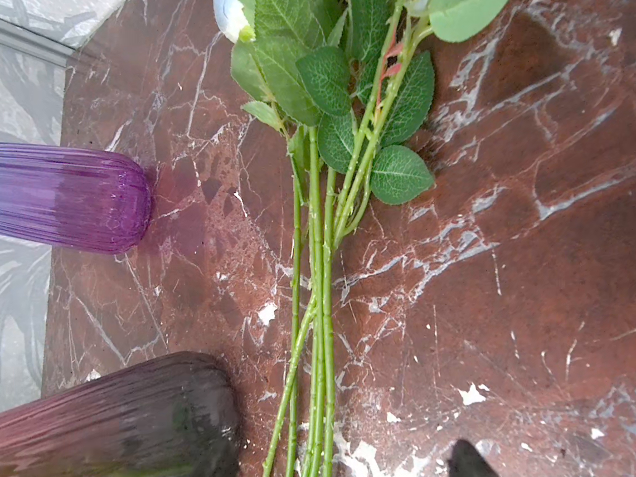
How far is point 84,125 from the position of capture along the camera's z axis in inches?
23.55

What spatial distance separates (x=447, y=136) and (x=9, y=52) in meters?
0.80

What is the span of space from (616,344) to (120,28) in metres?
0.63

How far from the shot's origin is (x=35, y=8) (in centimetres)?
61.4

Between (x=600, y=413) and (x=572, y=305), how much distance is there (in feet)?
0.14

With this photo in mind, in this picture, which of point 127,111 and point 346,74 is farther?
point 127,111

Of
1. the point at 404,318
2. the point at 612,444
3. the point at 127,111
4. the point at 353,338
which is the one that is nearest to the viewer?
the point at 612,444

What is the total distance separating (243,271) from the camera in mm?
313

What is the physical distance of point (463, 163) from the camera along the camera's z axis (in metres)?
0.20

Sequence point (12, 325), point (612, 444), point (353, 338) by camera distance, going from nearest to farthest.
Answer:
point (612, 444)
point (353, 338)
point (12, 325)

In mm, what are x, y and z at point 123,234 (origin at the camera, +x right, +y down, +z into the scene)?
(-209, -4, 418)

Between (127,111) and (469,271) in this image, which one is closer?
(469,271)

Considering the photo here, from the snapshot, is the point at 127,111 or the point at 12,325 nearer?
the point at 127,111

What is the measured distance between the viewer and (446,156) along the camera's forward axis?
0.673 ft

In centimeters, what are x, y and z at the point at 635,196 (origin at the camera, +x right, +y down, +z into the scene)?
(13.1, -1.6, 14.9)

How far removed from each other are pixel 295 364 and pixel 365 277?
7.2 centimetres

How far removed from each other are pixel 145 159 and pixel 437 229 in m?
0.37

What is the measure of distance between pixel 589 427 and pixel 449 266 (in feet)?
0.29

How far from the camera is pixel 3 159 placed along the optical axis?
346mm

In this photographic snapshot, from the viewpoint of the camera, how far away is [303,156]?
0.794 ft

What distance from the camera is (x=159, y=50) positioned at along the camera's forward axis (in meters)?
0.45

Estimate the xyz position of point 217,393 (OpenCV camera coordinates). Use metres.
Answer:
(-0.080, 0.116, 0.305)

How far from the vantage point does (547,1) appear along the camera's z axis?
0.18m
